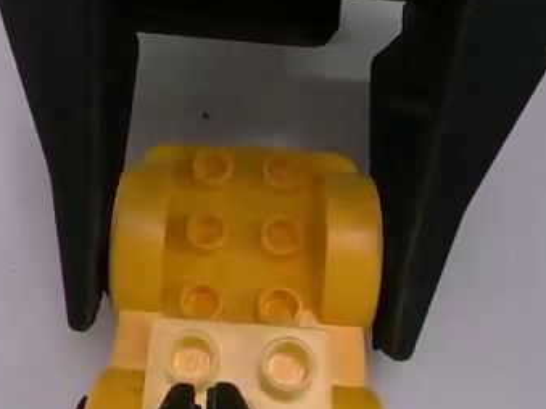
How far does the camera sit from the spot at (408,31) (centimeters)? 14.2
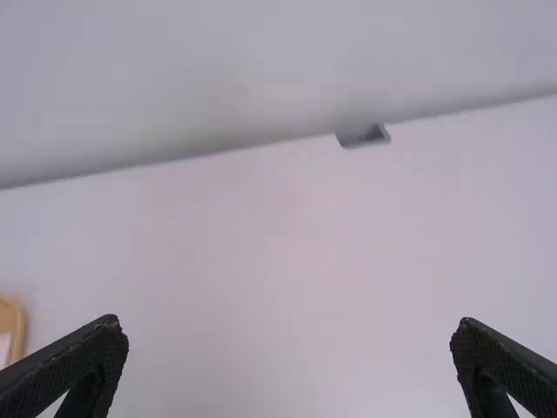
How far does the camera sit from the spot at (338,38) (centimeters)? 35.8
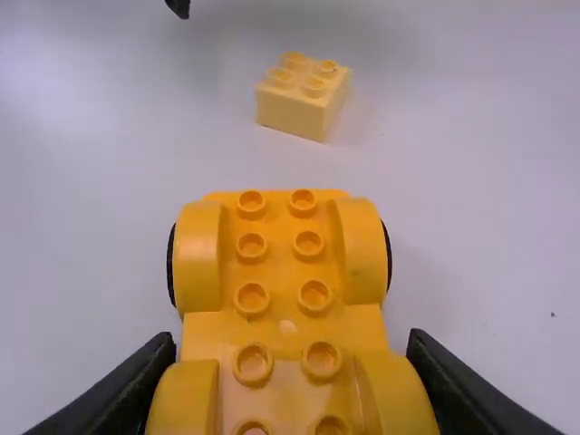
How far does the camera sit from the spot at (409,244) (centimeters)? 13.3
